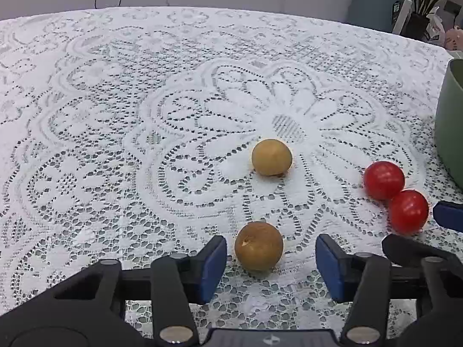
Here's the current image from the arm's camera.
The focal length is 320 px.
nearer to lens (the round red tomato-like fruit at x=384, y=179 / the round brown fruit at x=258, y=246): round brown fruit
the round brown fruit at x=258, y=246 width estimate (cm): 2.6
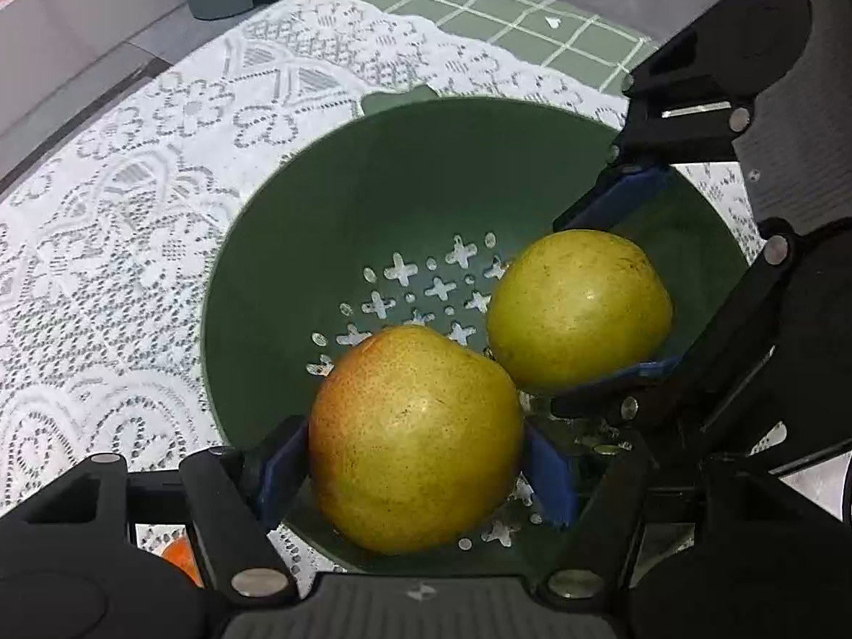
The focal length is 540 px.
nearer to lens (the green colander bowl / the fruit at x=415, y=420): fruit
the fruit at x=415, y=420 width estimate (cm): 5.4
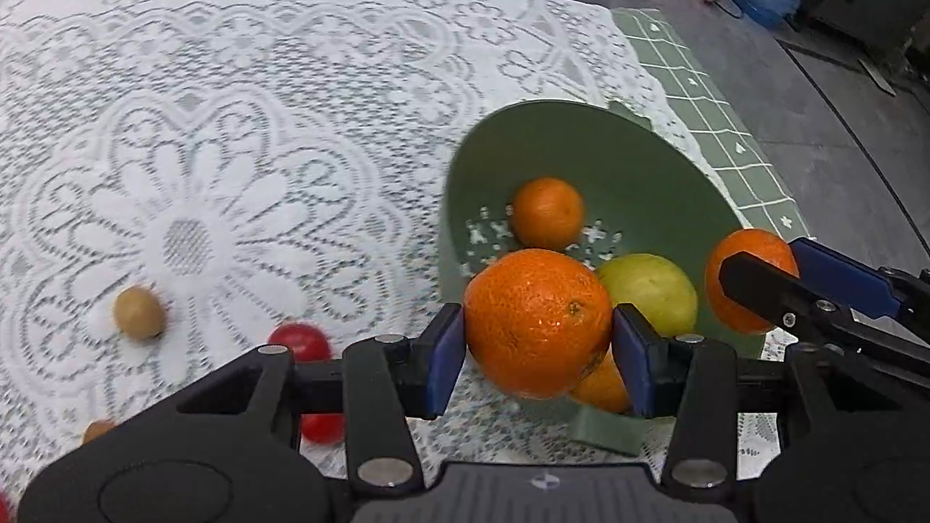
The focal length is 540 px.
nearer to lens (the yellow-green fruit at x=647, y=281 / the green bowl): yellow-green fruit
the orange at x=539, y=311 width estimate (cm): 4.1
